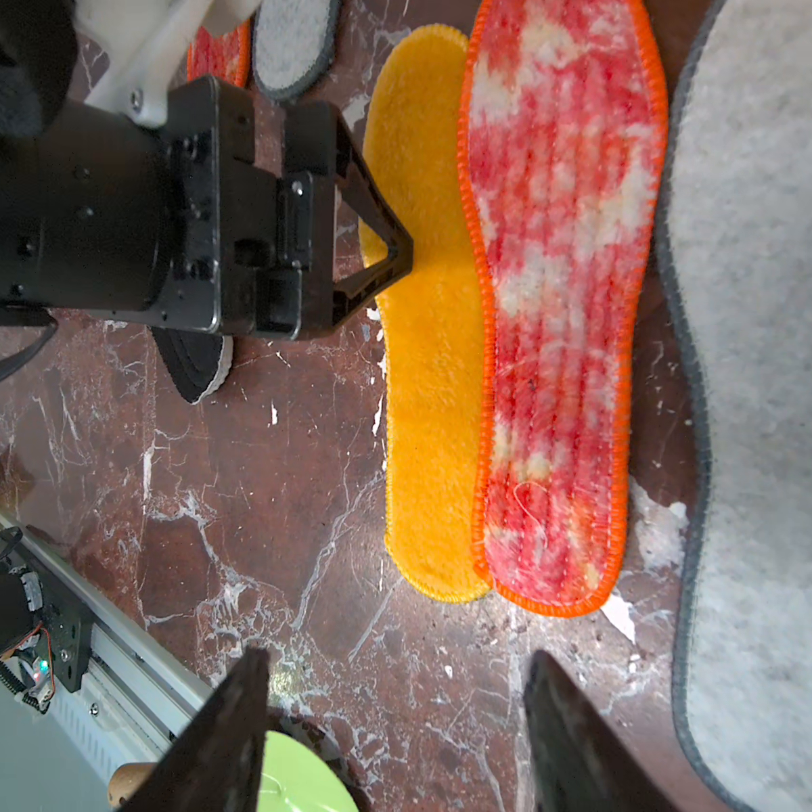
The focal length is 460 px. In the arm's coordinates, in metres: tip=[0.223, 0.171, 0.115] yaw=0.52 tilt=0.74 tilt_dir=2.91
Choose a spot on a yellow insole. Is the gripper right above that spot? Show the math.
Yellow insole: at (431, 308)
Spot straight below the gripper: (535, 552)
Gap right in the image ≈ -0.046 m
Gap up in the image ≈ 0.093 m
Image right, in the arm's axes = (cos(yaw), sin(yaw)) = (cos(0.52), sin(0.52)) = (0.868, 0.497)
Image up, in the arm's axes = (-sin(yaw), cos(yaw)) = (-0.497, 0.868)
Move = gap right · image right + gap up · image up = -0.046 · (0.868, 0.497) + 0.093 · (-0.497, 0.868) = (-0.086, 0.058) m
New position = tip + move = (0.223, 0.171) + (-0.086, 0.058) = (0.137, 0.229) m
Distance to move = √((-0.086)² + 0.058²) = 0.104 m
Lined up (within 0.02 m)? 0.104 ≥ 0.02, so no
